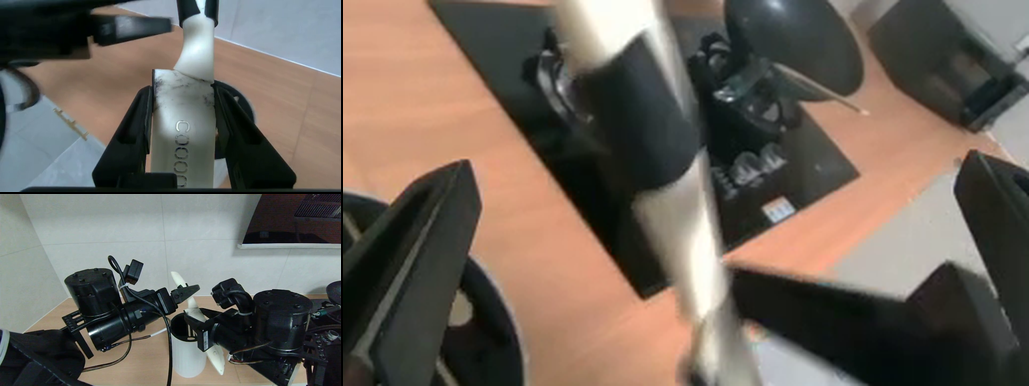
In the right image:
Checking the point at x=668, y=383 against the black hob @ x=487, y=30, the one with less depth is the point at x=668, y=383.
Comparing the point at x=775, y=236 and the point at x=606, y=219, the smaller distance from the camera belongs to the point at x=606, y=219.
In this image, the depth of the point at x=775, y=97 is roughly thirty-six inches.
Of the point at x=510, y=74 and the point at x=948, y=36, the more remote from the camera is the point at x=948, y=36.
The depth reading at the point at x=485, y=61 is twenty-eight inches.
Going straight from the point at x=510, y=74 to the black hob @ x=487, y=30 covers three inches.
